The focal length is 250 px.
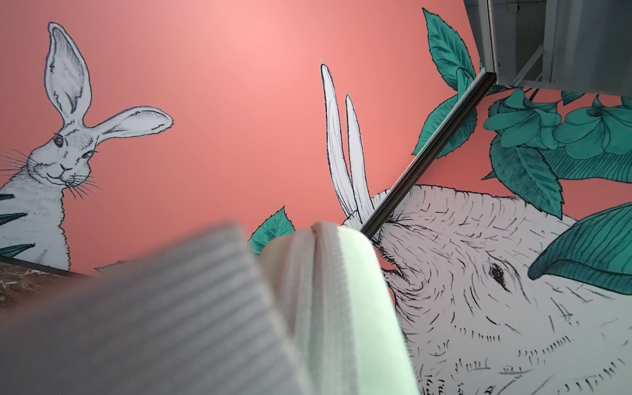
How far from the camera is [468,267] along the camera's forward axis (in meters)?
0.612

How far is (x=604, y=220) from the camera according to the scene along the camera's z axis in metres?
0.506

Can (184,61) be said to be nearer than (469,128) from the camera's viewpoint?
Yes

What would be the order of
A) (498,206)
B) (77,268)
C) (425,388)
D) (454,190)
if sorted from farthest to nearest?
(454,190)
(498,206)
(425,388)
(77,268)

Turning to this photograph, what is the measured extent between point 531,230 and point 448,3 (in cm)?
54.3

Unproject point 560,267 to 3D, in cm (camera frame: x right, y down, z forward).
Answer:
(49.1, 13.1, 51.5)

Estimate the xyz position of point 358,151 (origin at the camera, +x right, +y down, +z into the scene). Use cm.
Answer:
(11.3, -11.4, 67.4)

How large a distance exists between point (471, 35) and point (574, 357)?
73.4 centimetres

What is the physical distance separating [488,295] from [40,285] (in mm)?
809

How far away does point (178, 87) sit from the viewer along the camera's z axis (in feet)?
1.309

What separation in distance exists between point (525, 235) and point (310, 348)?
683 mm

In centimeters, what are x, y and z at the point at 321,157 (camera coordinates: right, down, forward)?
(1.2, -9.2, 61.8)

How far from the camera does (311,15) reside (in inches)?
18.86

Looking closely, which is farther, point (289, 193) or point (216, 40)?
point (289, 193)

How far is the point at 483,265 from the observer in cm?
59.4

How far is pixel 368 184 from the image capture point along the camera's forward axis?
2.436 ft

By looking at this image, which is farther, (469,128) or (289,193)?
(469,128)

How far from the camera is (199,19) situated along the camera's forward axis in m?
0.383

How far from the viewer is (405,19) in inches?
23.24

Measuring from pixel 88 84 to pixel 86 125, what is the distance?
0.053 metres

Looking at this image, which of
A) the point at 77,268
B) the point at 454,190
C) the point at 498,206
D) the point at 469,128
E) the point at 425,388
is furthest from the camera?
the point at 469,128

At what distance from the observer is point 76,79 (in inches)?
12.99

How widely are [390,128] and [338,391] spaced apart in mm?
700
